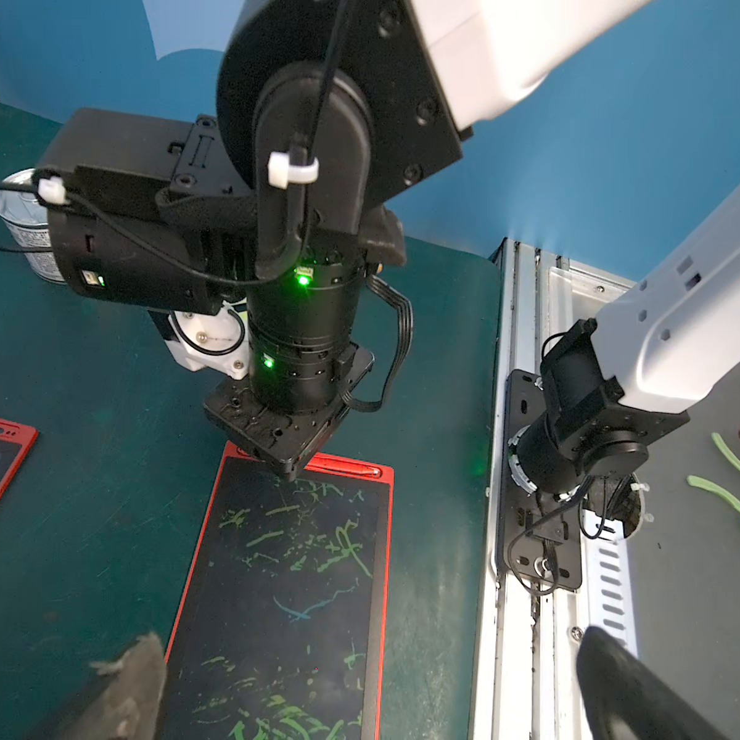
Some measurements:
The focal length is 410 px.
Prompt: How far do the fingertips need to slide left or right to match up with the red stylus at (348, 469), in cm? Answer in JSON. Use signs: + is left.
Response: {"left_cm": 1.8}

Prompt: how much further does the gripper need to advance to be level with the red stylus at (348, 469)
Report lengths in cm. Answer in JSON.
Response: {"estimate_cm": 22.7}

